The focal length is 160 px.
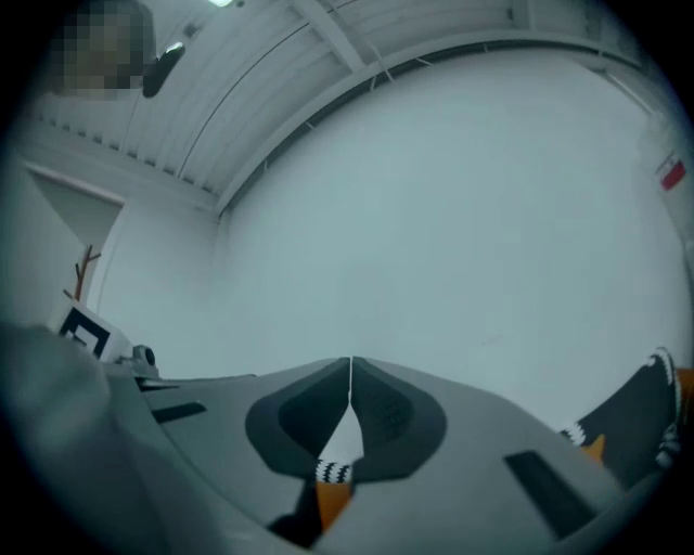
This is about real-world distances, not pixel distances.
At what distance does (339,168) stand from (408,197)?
1.435ft

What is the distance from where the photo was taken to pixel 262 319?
0.76 m

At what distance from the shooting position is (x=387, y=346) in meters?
0.46

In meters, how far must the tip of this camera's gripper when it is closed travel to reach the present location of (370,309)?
0.41

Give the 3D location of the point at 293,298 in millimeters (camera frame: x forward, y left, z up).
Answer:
(687, 258, -91)

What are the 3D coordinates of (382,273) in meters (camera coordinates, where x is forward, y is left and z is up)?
(0.516, -0.097, 0.013)

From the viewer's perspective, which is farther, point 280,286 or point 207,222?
point 207,222

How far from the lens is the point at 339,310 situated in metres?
0.56

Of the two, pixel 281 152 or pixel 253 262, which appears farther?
pixel 281 152

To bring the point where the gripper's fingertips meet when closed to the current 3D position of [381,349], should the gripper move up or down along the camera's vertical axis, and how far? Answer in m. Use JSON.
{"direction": "down", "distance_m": 0.163}

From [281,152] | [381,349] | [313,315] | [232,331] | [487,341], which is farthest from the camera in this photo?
[281,152]

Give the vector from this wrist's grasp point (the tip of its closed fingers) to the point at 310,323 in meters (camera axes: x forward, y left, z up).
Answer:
(0.506, 0.155, -0.126)

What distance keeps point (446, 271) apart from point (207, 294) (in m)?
1.67

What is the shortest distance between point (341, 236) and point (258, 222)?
0.77 m

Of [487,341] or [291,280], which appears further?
[291,280]

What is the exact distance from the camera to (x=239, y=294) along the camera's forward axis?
3.058 feet

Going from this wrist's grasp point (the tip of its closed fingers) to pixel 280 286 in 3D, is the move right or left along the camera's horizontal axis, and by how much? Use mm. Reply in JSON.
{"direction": "left", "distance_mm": 340}

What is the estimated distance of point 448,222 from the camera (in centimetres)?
43.5

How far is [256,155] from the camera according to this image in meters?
1.09

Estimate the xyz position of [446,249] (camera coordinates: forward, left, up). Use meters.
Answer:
(0.428, -0.271, 0.081)

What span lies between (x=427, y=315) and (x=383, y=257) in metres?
0.23

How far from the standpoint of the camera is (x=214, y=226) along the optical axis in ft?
4.55

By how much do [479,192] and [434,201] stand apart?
14.9 centimetres

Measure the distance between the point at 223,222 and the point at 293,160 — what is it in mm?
1004

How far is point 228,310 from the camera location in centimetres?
95.7

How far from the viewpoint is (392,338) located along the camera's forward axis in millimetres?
456

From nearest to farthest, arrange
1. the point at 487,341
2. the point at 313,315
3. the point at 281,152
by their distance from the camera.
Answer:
the point at 487,341, the point at 313,315, the point at 281,152
